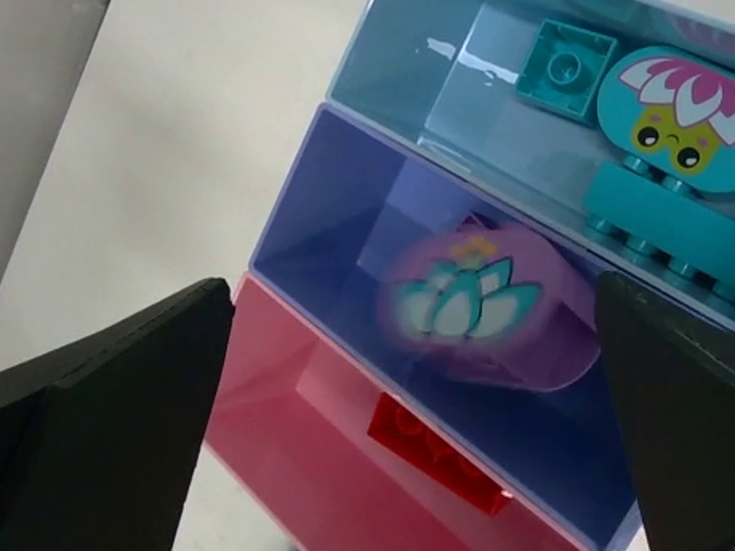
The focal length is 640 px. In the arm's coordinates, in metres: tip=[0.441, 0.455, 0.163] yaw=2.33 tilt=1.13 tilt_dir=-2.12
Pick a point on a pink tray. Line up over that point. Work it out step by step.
Pink tray: at (378, 526)
Where the gripper would land: (521, 297)
Error right in the picture ≈ -0.078 m
Error up in the picture ≈ -0.090 m
Picture right, in the arm's axes = (cos(yaw), sin(yaw)) = (cos(2.33), sin(2.33)) = (-0.688, 0.725)
Picture up, in the arm's axes = (-sin(yaw), cos(yaw)) = (-0.725, -0.688)
Move = error right × picture right + error up × picture up = -0.078 × (-0.688, 0.725) + (-0.090) × (-0.725, -0.688) = (0.119, 0.005) m
Target = tip + move = (0.441, 0.455) + (0.119, 0.005) = (0.560, 0.460) m
Length of the move = √(0.119² + 0.005²) = 0.119 m
Already lined up (within 0.02 m)? 0.119 ≥ 0.02, so no
